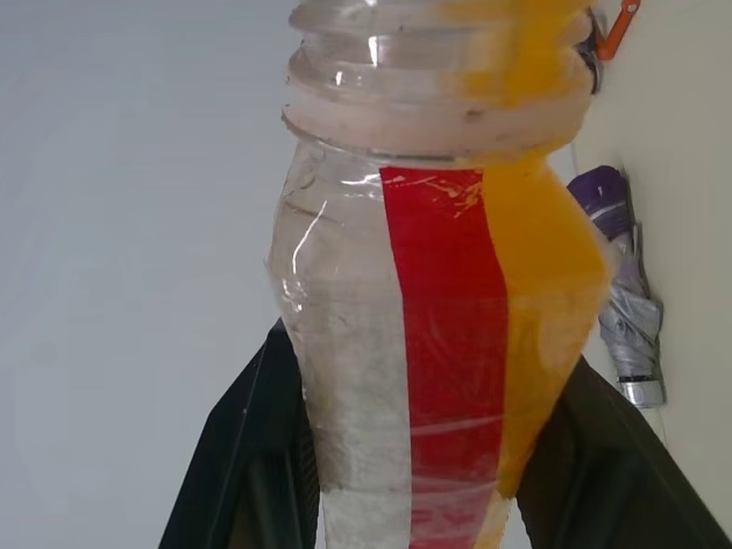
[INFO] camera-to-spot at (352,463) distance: 69 mm.
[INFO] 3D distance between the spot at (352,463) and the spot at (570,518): 31 mm.
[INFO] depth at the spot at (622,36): 453 mm.
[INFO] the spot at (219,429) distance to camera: 61 mm.
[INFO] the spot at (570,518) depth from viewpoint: 61 mm.
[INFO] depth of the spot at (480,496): 72 mm.
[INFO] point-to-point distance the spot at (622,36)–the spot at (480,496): 524 mm.
